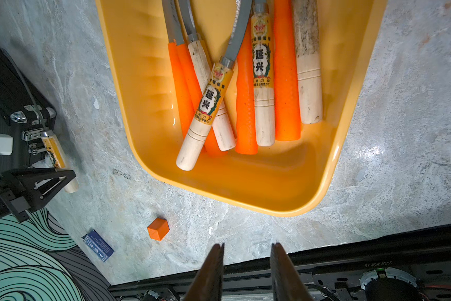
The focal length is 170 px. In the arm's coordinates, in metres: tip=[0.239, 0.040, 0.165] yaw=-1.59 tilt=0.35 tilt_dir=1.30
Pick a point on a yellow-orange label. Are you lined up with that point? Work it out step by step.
Yellow-orange label: at (262, 38)
Where the gripper would land: (284, 149)
Error right in the image ≈ -0.029 m
Error up in the image ≈ 0.118 m
Image right, in the arm's axes = (cos(yaw), sin(yaw)) = (cos(-1.59), sin(-1.59)) = (-0.019, -1.000)
Image up, in the arm's axes = (-sin(yaw), cos(yaw)) = (1.000, -0.019)
Move = error right × image right + error up × image up = -0.029 × (-0.019, -1.000) + 0.118 × (1.000, -0.019) = (0.119, 0.027) m
Goal = tip + move = (0.239, 0.040) + (0.119, 0.027) = (0.358, 0.067) m
Length of the move = √(0.119² + 0.027²) = 0.122 m
Lined up (within 0.02 m)? 0.122 ≥ 0.02, so no
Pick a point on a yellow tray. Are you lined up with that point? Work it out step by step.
Yellow tray: at (276, 182)
Where the gripper would land: (284, 149)
Error right in the image ≈ -0.003 m
Error up in the image ≈ -0.032 m
Image right, in the arm's axes = (cos(yaw), sin(yaw)) = (cos(-1.59), sin(-1.59)) = (-0.019, -1.000)
Image up, in the arm's axes = (-sin(yaw), cos(yaw)) = (1.000, -0.019)
Move = error right × image right + error up × image up = -0.003 × (-0.019, -1.000) + (-0.032) × (1.000, -0.019) = (-0.032, 0.004) m
Goal = tip + move = (0.239, 0.040) + (-0.032, 0.004) = (0.207, 0.044) m
Length of the move = √((-0.032)² + 0.004²) = 0.032 m
Lined up (within 0.02 m)? 0.032 ≥ 0.02, so no
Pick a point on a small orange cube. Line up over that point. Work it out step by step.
Small orange cube: at (159, 229)
Where the gripper would land: (284, 149)
Error right in the image ≈ -0.243 m
Error up in the image ≈ -0.195 m
Image right, in the arm's axes = (cos(yaw), sin(yaw)) = (cos(-1.59), sin(-1.59)) = (-0.019, -1.000)
Image up, in the arm's axes = (-sin(yaw), cos(yaw)) = (1.000, -0.019)
Move = error right × image right + error up × image up = -0.243 × (-0.019, -1.000) + (-0.195) × (1.000, -0.019) = (-0.190, 0.247) m
Goal = tip + move = (0.239, 0.040) + (-0.190, 0.247) = (0.049, 0.287) m
Length of the move = √((-0.190)² + 0.247²) = 0.312 m
Lined up before the move (within 0.02 m)? 0.312 ≥ 0.02, so no
